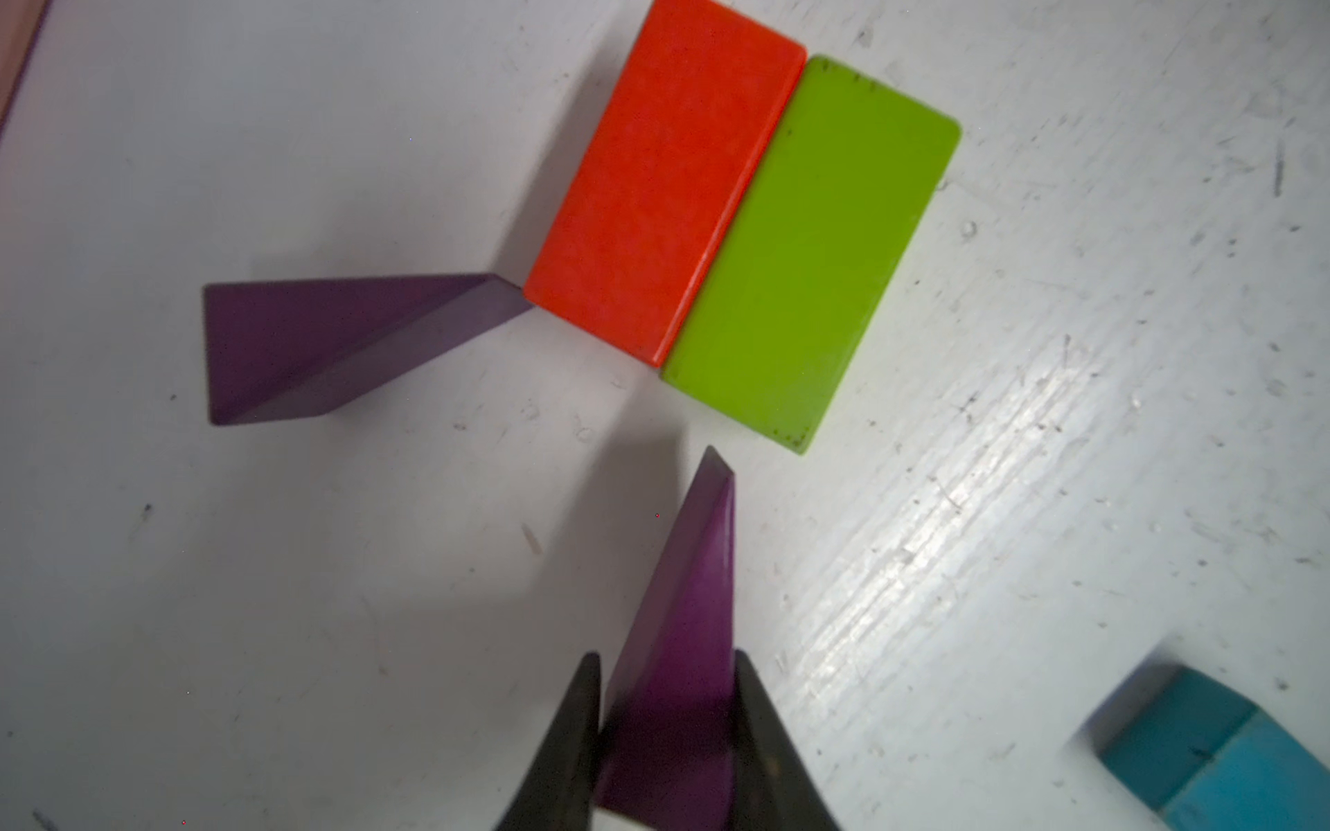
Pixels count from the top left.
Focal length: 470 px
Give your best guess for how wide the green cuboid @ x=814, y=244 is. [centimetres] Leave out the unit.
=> 2.9
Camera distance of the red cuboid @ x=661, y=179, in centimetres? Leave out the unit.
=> 8.4
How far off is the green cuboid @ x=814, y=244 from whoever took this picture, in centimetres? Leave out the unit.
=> 8.2
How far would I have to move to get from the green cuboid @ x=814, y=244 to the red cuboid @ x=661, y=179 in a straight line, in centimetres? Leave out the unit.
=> 2.9
